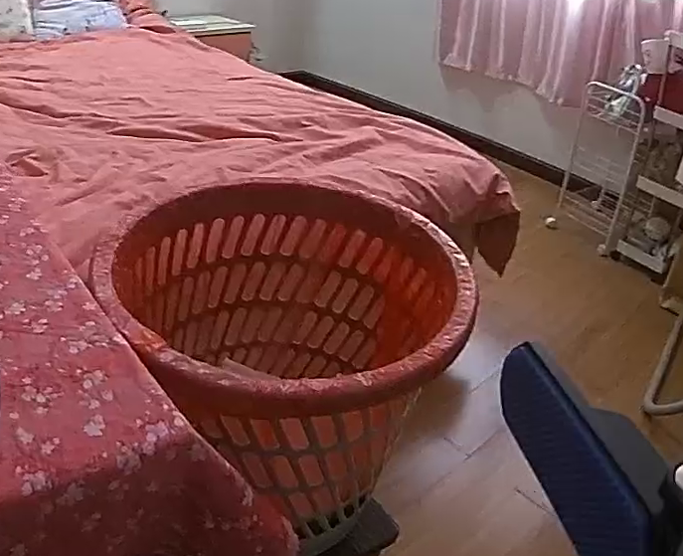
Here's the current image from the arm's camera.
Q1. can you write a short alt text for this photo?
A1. an open slotted laundry basket beside a bed in a bedroom with a wooden floor.

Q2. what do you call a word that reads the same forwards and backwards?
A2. it's called a palindrome, like 'level'.

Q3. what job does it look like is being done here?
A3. it's not certain, but it looks like some bedroom tidying or laundry handling around the basket.

Q4. Tell me the distance between the plain orange quilt near 177,125 and the spot at pixel 272,17. Report lengths in m. No need to be exact.
A4. I'd say 2.2 m.

Q5. Estimate the distance between the camera and the white rack near 634,155. Report lengths in m. No need to be exact.
A5. Somewhere near 1.9 m.

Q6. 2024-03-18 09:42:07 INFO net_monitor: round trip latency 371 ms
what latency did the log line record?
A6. it recorded a round trip latency of 371 ms.

Q7. Is it the case that the spot at pixel 143,63 lies farther from the camera than the orange slotted basket near 296,304? Write 1 for yes and 0 for no.
A7. 1

Q8. I'm wondering how far the white rack near 634,155 is from the orange slotted basket near 296,304. Report lengths in m. No need to be exact.
A8. approx 1.8 m

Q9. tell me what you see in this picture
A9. a reddish plastic basket with slots stands in front of a bed with a plain coral cover, with a flowery red cloth on the left, pink curtains and a white wheeled rack at the back, and a dark blue padded object at the lower right.

